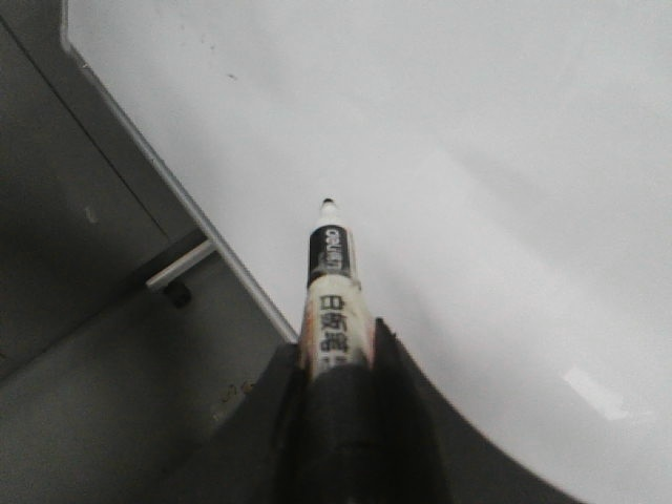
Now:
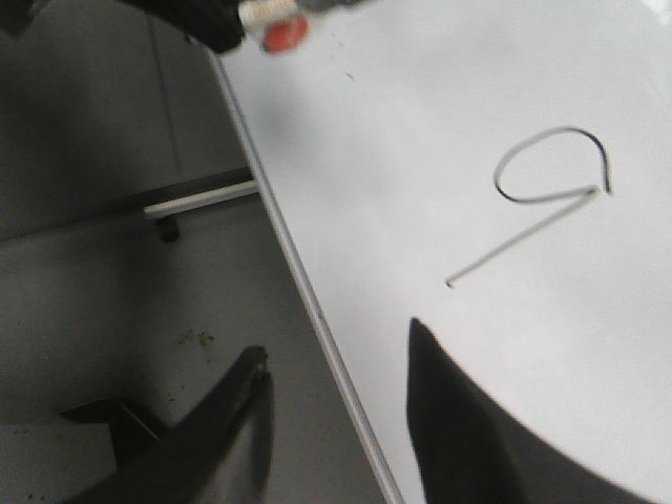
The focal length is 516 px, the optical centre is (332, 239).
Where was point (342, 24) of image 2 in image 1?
[206, 26]
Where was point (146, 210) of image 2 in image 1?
[149, 284]
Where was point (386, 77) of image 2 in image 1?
[261, 61]
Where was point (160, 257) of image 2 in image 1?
[179, 324]
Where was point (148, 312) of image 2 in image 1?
[185, 381]
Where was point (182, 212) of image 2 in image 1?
[183, 273]
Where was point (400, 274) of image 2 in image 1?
hidden
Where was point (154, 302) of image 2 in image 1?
[188, 369]
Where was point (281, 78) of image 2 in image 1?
[178, 106]
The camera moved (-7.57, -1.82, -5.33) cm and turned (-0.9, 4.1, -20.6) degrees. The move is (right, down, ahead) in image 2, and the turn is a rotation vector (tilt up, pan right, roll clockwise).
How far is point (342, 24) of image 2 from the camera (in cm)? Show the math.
Match in image 1: (206, 26)
Lens distortion: small
Corrected for the turn = (206, 26) rotated by (0.9, -4.1, 20.6) degrees = (253, -25)
Parallax in x = 253 − 342 = -89 px
Pixels from centre = 253 − 332 = -79 px
Depth = (focal length × move right − pixels from centre × move ahead) / parallax = (516 × (-7.57) − (-79) × (-5.33)) / (-89) = (-3906.12 − 421.07) / (-89) = -4327.19 / (-89) = 48.6 cm
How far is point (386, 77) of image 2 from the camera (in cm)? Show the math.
Match in image 1: (261, 61)
Lens distortion: small
Corrected for the turn = (261, 61) rotated by (0.9, -4.1, 20.6) degrees = (293, 30)
Parallax in x = 293 − 386 = -93 px
Pixels from centre = 293 − 332 = -39 px
Depth = (focal length × move right − pixels from centre × move ahead) / parallax = (516 × (-7.57) − (-39) × (-5.33)) / (-93) = (-3906.12 − 207.87) / (-93) = -4113.99 / (-93) = 44.2 cm
